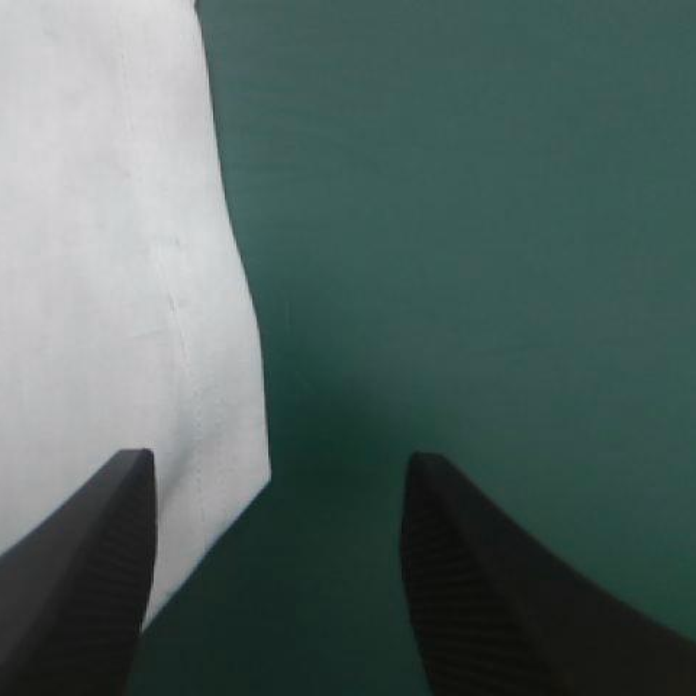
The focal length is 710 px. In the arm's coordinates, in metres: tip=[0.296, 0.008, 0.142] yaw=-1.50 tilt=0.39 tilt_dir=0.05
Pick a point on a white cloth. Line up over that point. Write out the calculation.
White cloth: at (32, 311)
Where the gripper would land: (272, 445)
Error right in the image ≈ -0.060 m
Error up in the image ≈ 0.033 m
Image right, in the arm's axes = (cos(yaw), sin(yaw)) = (cos(-1.50), sin(-1.50)) = (0.071, -0.997)
Image up, in the arm's axes = (-sin(yaw), cos(yaw)) = (0.997, 0.071)
Move = error right × image right + error up × image up = -0.060 × (0.071, -0.997) + 0.033 × (0.997, 0.071) = (0.029, 0.062) m
New position = tip + move = (0.296, 0.008) + (0.029, 0.062) = (0.325, 0.070) m
Length of the move = √(0.029² + 0.062²) = 0.068 m
Lined up before the move (within 0.02 m)? 0.068 ≥ 0.02, so no
